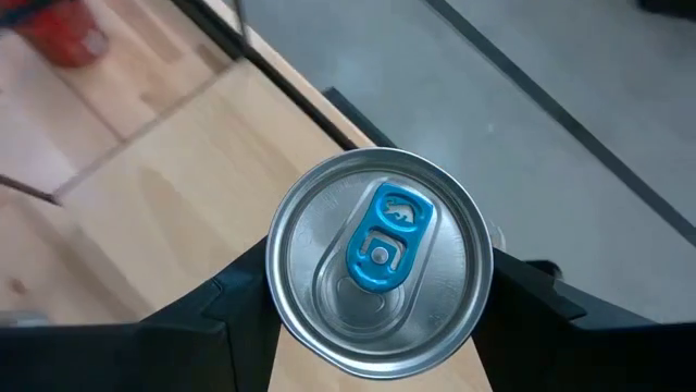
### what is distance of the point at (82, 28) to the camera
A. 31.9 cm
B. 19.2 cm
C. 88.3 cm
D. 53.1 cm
A.

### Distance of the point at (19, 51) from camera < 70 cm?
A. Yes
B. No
A.

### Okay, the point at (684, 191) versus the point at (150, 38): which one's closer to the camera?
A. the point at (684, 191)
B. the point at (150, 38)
B.

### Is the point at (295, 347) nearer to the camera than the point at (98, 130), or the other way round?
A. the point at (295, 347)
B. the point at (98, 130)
A.

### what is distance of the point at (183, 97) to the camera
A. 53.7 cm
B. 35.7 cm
B.

